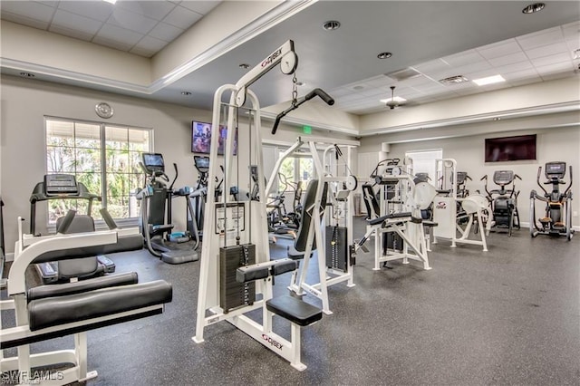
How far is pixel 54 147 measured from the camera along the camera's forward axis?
5.25 m

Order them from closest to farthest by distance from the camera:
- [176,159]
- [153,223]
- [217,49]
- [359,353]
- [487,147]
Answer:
[359,353] < [217,49] < [153,223] < [176,159] < [487,147]

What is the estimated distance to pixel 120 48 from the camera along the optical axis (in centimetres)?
531

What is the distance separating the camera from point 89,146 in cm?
561

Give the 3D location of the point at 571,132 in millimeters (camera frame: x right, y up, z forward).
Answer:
(6976, 1494, 7555)

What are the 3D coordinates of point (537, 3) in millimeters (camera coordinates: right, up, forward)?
(2338, 1791, 2875)

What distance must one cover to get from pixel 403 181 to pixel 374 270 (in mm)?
1463

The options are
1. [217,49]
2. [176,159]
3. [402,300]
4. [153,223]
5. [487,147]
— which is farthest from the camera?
[487,147]

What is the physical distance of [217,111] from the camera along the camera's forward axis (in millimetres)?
2291

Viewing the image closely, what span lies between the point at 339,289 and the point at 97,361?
237cm

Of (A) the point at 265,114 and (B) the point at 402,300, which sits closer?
(B) the point at 402,300

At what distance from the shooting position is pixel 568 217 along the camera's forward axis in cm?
641

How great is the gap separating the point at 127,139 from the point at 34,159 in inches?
60.4

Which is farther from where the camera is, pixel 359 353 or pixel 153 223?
pixel 153 223

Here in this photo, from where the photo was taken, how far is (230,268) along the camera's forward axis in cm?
241

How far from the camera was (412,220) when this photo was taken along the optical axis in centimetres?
442

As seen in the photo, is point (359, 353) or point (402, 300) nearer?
point (359, 353)

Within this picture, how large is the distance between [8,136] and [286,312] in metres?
5.36

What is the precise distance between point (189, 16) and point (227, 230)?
351 cm

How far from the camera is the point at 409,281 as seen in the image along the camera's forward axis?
3842 mm

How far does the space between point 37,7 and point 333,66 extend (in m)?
4.14

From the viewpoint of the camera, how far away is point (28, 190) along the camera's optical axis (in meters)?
4.92

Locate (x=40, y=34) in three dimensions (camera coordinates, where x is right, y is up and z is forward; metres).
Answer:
(-3.81, 2.41, 4.64)
